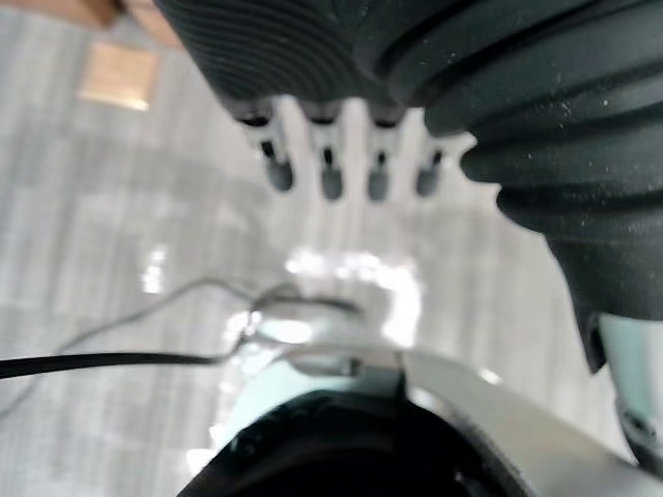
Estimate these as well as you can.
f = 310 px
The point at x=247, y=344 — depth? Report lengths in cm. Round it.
57 centimetres

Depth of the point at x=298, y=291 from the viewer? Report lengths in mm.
586 millimetres

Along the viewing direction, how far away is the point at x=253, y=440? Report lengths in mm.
169 millimetres

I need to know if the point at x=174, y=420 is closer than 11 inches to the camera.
No

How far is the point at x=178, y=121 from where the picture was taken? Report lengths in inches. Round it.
23 inches

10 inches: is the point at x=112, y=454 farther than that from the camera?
Yes

